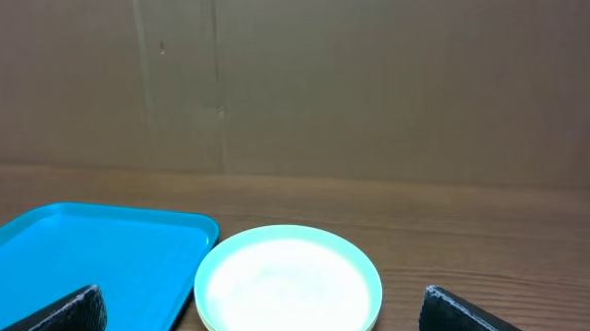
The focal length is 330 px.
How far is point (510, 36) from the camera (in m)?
0.489
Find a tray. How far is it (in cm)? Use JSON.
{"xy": [74, 244], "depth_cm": 43.7}
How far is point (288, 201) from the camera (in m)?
0.546
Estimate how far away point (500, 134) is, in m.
0.546
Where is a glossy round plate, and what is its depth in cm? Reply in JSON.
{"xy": [287, 285], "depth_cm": 34.9}
